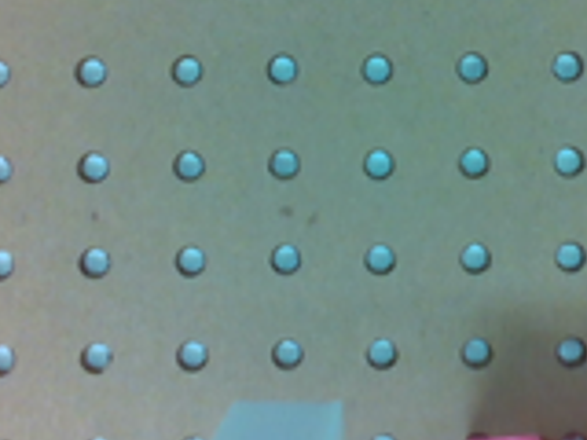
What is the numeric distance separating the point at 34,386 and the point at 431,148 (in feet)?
0.391

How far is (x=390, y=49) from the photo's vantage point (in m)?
0.287

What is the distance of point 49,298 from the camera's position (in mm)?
301

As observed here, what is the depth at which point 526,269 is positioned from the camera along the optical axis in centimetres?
28.8

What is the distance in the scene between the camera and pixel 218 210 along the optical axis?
295 mm

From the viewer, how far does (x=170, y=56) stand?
0.960ft

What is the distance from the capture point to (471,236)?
289 mm

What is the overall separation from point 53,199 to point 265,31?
2.75 inches

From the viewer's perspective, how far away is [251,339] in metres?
0.297

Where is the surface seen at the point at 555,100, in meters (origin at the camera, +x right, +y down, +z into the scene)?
(0.067, -0.031, 0.284)

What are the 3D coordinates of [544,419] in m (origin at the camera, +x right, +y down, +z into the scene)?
(0.065, 0.052, 0.291)

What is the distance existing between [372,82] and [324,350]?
0.231ft

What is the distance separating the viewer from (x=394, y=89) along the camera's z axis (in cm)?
28.8

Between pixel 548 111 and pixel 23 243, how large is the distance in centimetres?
13.9

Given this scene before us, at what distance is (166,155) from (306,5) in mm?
53

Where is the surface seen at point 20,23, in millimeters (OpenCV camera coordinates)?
(-70, -51, 296)

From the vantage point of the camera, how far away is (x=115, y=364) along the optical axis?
0.301m
